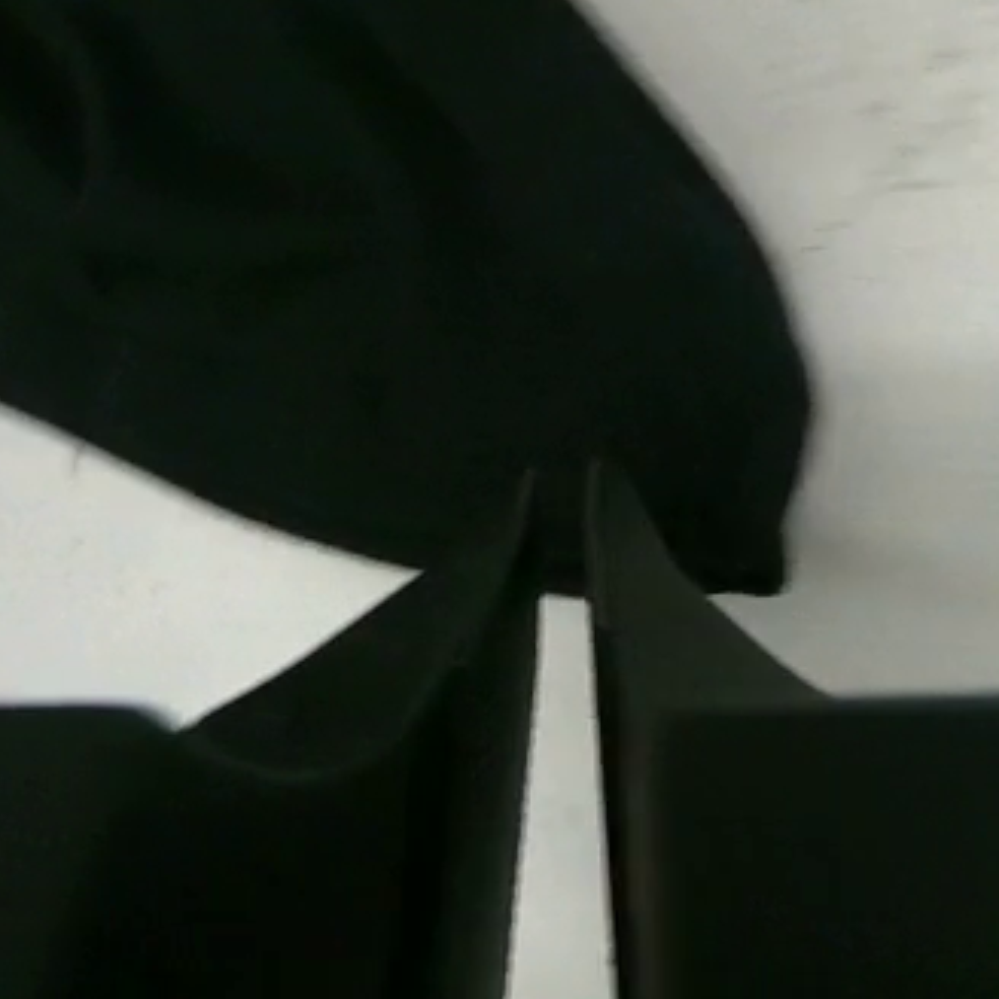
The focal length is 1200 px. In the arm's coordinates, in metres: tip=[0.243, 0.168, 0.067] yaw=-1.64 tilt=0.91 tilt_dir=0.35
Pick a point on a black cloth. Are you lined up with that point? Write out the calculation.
Black cloth: pixel (92, 44)
Where the gripper would land if lowered vertically: (709, 438)
Gap right in the picture ≈ -0.131 m
Gap up in the picture ≈ 0.073 m
Picture right, in the arm's axes = (cos(yaw), sin(yaw)) = (cos(-1.64), sin(-1.64)) = (-0.069, -0.998)
Picture up, in the arm's axes = (-sin(yaw), cos(yaw)) = (0.998, -0.069)
Move = gap right × picture right + gap up × picture up = -0.131 × (-0.069, -0.998) + 0.073 × (0.998, -0.069) = (0.082, 0.126) m
Goal = tip + move = (0.243, 0.168) + (0.082, 0.126) = (0.325, 0.294) m
Distance to move = √(0.082² + 0.126²) = 0.150 m
Lined up (within 0.02 m)? 0.150 ≥ 0.02, so no
